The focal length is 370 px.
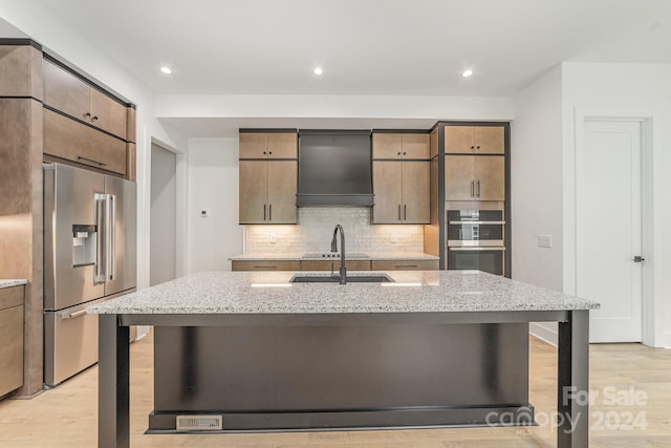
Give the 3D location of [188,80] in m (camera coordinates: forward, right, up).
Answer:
(3.91, -1.56, 1.53)

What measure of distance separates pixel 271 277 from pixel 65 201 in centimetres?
167

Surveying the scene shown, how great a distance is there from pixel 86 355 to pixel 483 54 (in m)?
4.32

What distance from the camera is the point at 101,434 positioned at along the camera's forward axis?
1.67 m

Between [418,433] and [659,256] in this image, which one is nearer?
[418,433]

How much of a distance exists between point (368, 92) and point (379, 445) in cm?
356

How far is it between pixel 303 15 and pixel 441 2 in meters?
0.99

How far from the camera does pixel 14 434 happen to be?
2119 millimetres

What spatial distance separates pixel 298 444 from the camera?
1990 mm

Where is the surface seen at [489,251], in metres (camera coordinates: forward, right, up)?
(4.52, 1.89, -0.33)

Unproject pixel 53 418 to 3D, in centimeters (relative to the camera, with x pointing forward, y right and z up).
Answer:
(230, -176, -121)

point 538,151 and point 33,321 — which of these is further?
point 538,151

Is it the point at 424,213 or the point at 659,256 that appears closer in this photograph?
the point at 659,256

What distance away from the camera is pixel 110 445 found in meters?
1.66

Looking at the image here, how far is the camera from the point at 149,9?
8.74ft

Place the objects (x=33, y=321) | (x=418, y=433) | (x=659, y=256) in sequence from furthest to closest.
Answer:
(x=659, y=256)
(x=33, y=321)
(x=418, y=433)

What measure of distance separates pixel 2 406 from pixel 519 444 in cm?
322

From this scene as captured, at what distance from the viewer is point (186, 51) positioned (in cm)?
329

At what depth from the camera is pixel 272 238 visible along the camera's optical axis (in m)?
5.15

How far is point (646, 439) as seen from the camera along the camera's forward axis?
206cm

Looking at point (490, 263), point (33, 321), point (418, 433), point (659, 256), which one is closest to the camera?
point (418, 433)

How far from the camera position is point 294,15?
2.72 m

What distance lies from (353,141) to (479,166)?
1.62 meters
